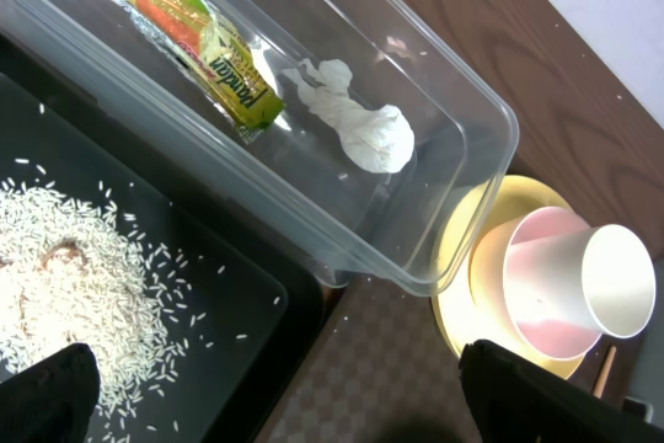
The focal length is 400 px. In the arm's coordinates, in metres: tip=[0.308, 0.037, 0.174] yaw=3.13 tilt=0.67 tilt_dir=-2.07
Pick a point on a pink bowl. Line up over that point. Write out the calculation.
Pink bowl: at (560, 340)
Going straight down, the gripper lands at: (180, 305)
Error right in the image ≈ 0.281 m
Error up in the image ≈ -0.028 m
Image right, in the arm's axes = (cos(yaw), sin(yaw)) = (cos(3.13), sin(3.13)) = (-1.000, 0.012)
Image up, in the arm's axes = (-sin(yaw), cos(yaw)) = (-0.012, -1.000)
Move = error right * image right + error up * image up = 0.281 * (-1.000, 0.012) + (-0.028) * (-0.012, -1.000) = (-0.281, 0.031) m
Goal = tip + move = (0.308, 0.037) + (-0.281, 0.031) = (0.027, 0.068) m
Distance to move = sqrt((-0.281)^2 + 0.031^2) = 0.283 m
Already lined up (within 0.02 m)? 0.283 >= 0.02, so no
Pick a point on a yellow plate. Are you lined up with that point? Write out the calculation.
Yellow plate: at (524, 196)
Going straight down, the gripper lands at: (180, 305)
Error right in the image ≈ 0.293 m
Error up in the image ≈ 0.092 m
Image right, in the arm's axes = (cos(yaw), sin(yaw)) = (cos(3.13), sin(3.13)) = (-1.000, 0.012)
Image up, in the arm's axes = (-sin(yaw), cos(yaw)) = (-0.012, -1.000)
Move = error right * image right + error up * image up = 0.293 * (-1.000, 0.012) + 0.092 * (-0.012, -1.000) = (-0.294, -0.088) m
Goal = tip + move = (0.308, 0.037) + (-0.294, -0.088) = (0.014, -0.051) m
Distance to move = sqrt((-0.294)^2 + (-0.088)^2) = 0.307 m
Lined up (within 0.02 m)? 0.307 >= 0.02, so no
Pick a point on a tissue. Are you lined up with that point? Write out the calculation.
Tissue: at (374, 131)
Going straight down, the gripper lands at: (180, 305)
Error right in the image ≈ 0.121 m
Error up in the image ≈ 0.120 m
Image right, in the arm's axes = (cos(yaw), sin(yaw)) = (cos(3.13), sin(3.13)) = (-1.000, 0.012)
Image up, in the arm's axes = (-sin(yaw), cos(yaw)) = (-0.012, -1.000)
Move = error right * image right + error up * image up = 0.121 * (-1.000, 0.012) + 0.120 * (-0.012, -1.000) = (-0.122, -0.119) m
Goal = tip + move = (0.308, 0.037) + (-0.122, -0.119) = (0.186, -0.082) m
Distance to move = sqrt((-0.122)^2 + (-0.119)^2) = 0.170 m
Lined up (within 0.02 m)? 0.170 >= 0.02, so no
